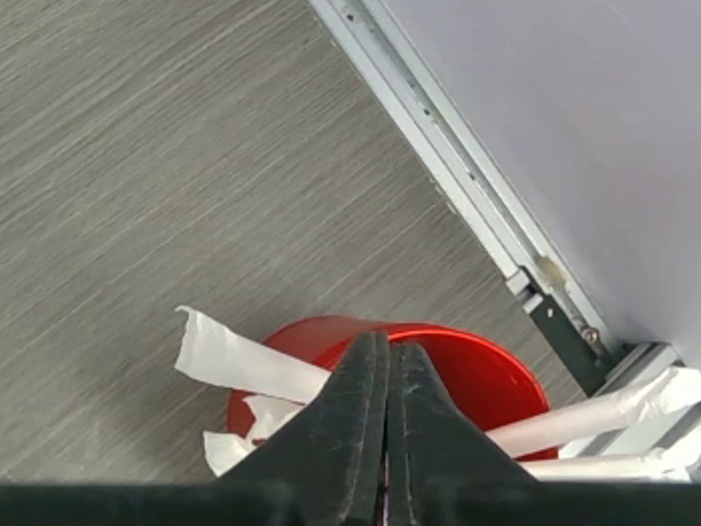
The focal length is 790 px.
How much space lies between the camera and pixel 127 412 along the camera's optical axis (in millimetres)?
389

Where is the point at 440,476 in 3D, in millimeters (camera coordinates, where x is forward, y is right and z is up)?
(82, 10, -22)

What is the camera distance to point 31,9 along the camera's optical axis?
1.273 feet

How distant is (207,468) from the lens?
1.301 ft

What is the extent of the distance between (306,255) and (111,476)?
0.144 m

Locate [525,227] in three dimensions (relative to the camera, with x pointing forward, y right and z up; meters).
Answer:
(0.492, 0.111, 0.022)

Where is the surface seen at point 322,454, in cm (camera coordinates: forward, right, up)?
(8.8, -0.3, -2.2)

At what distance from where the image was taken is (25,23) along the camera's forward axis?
1.270 feet

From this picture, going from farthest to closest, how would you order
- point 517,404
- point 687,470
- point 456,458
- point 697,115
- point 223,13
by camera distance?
1. point 687,470
2. point 223,13
3. point 697,115
4. point 517,404
5. point 456,458

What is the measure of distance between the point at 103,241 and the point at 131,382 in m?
0.070

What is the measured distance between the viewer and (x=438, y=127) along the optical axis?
0.486m

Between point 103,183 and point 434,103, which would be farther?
point 434,103

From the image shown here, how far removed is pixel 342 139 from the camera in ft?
1.383

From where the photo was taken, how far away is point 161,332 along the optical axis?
0.395m

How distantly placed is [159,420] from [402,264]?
0.148 metres

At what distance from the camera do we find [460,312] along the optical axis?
43.2 cm

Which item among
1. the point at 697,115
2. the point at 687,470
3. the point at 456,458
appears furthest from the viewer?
the point at 687,470

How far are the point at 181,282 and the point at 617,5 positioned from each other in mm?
240

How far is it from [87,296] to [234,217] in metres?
0.080

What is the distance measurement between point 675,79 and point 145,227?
25.5 cm

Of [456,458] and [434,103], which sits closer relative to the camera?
[456,458]

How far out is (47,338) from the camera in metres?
0.382

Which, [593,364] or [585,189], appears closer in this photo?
[585,189]
